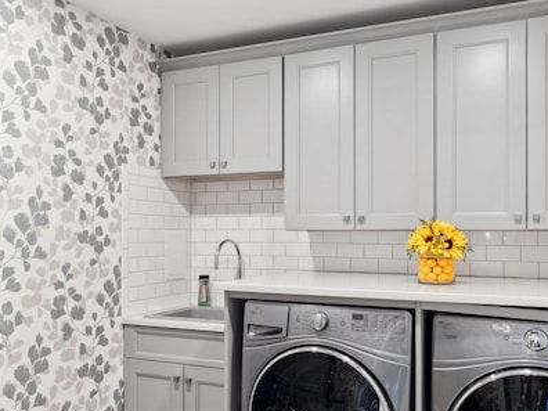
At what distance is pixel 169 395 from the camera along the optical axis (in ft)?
9.65

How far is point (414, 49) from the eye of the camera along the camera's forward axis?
2.77 m

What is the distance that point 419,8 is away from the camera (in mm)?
2877

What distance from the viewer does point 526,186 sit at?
2.53 meters

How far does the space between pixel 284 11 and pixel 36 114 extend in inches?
51.7

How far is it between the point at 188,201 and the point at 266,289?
138cm

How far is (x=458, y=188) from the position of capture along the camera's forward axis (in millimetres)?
2661

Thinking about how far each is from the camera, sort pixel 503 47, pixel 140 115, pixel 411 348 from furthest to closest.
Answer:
pixel 140 115 → pixel 503 47 → pixel 411 348

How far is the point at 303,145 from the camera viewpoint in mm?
3012

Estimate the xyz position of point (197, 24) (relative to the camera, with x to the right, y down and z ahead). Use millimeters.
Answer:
(-414, -975, 3091)

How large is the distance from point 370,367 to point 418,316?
0.28 m

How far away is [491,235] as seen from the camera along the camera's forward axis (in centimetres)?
292

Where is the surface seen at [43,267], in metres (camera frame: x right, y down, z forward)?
(-1.06, 0.29, 2.60)

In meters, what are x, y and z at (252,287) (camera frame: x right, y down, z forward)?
(-0.09, 0.36, 2.50)

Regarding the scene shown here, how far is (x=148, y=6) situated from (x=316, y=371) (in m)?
1.93

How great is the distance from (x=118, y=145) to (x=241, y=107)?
2.33ft

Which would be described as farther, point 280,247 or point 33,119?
point 280,247

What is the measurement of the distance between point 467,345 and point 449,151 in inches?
38.6

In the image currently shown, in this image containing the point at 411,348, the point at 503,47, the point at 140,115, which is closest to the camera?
the point at 411,348

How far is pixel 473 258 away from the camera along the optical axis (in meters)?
2.95

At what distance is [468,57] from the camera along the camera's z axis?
8.75 ft

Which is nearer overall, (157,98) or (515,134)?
(515,134)

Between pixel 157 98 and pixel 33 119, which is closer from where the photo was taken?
pixel 33 119
